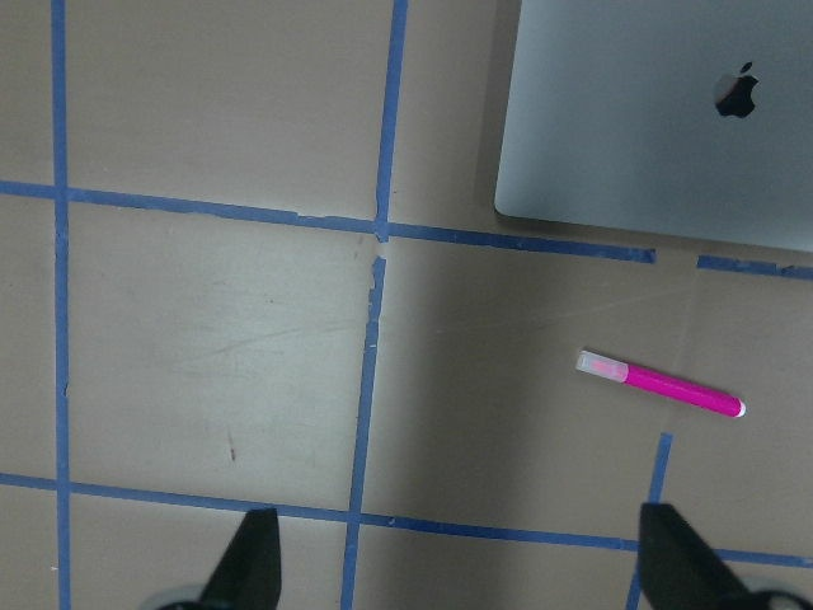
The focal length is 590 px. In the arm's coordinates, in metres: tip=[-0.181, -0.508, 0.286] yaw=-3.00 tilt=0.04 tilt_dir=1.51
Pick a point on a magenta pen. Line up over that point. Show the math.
Magenta pen: pixel (709, 399)
Where the gripper would land: (431, 322)
Error right in the image ≈ 0.214 m
Error up in the image ≈ -0.065 m
Image right, in the arm's axes = (cos(yaw), sin(yaw)) = (cos(-3.00), sin(-3.00)) = (-0.990, -0.141)
Image up, in the arm's axes = (-sin(yaw), cos(yaw)) = (0.141, -0.990)
Move = error right · image right + error up · image up = 0.214 · (-0.990, -0.141) + (-0.065) · (0.141, -0.990) = (-0.221, 0.034) m
Goal = tip + move = (-0.181, -0.508) + (-0.221, 0.034) = (-0.402, -0.474) m
Distance to move = √((-0.221)² + 0.034²) = 0.224 m
Lined up already (within 0.02 m)? 0.224 ≥ 0.02, so no
